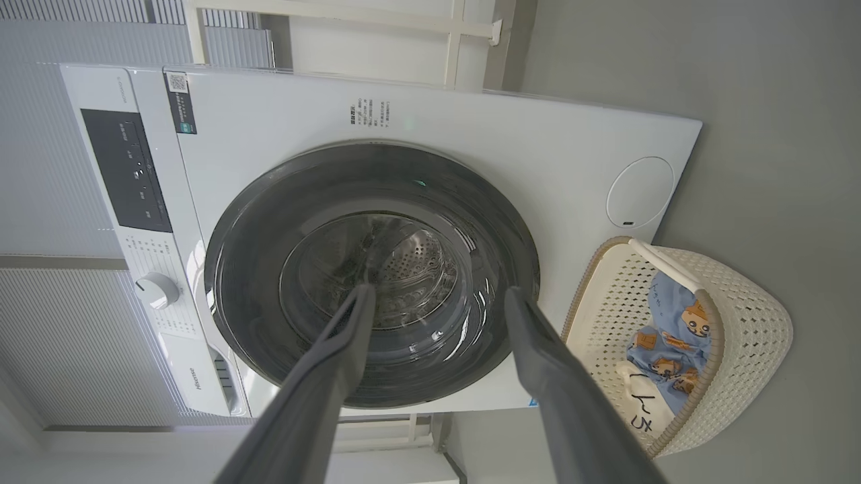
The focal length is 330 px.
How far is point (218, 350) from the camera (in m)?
0.523
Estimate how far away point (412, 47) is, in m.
1.096
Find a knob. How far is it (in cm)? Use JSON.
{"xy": [155, 290], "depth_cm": 44.9}
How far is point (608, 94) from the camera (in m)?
0.655
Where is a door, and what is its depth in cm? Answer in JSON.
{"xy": [255, 221], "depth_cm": 38.7}
